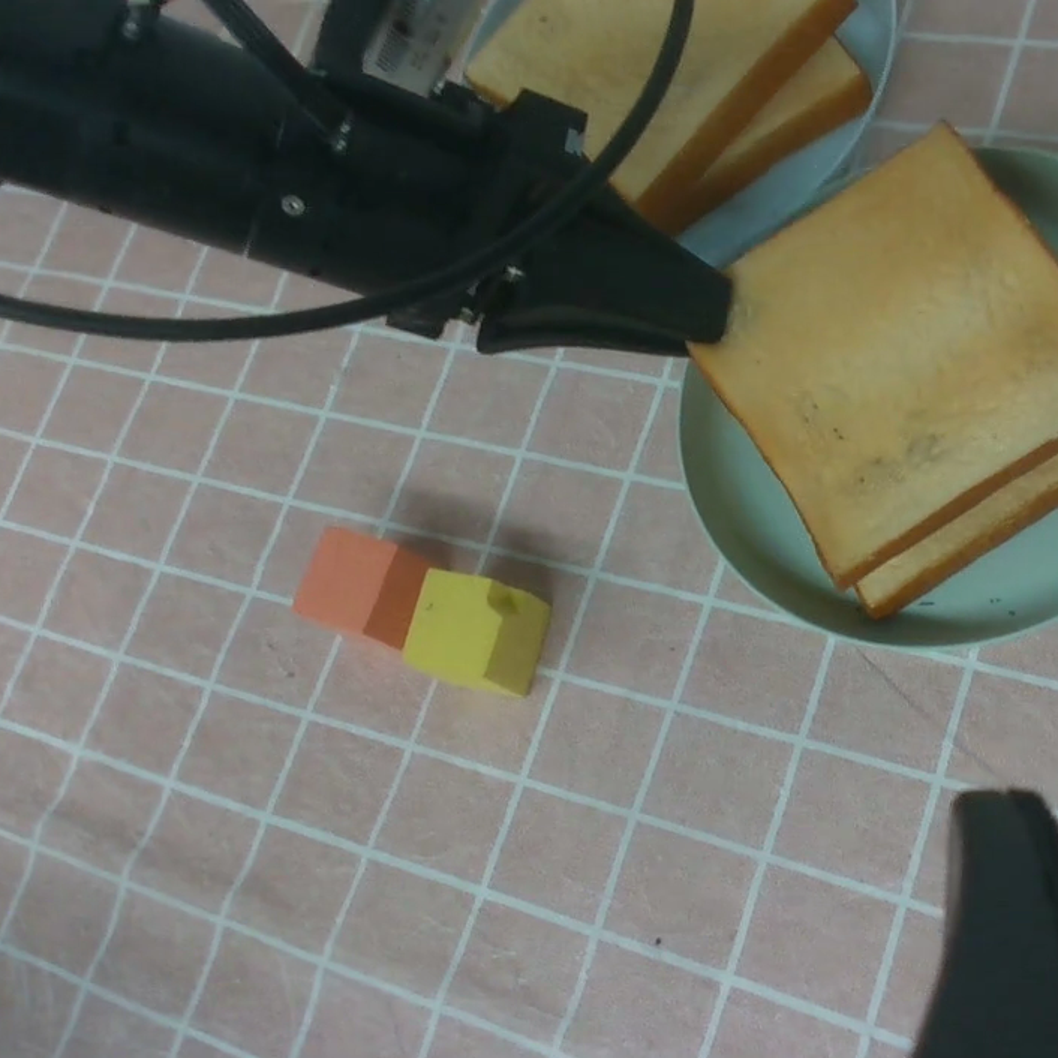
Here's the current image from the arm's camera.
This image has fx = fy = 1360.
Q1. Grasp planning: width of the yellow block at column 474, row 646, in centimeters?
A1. approx. 5 centimeters

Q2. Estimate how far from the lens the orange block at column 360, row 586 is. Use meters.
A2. approx. 0.49 meters

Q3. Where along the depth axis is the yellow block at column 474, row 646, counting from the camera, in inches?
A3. approx. 19 inches

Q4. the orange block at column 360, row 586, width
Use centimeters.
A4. approx. 4 centimeters

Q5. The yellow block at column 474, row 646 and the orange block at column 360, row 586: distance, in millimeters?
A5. approx. 54 millimeters

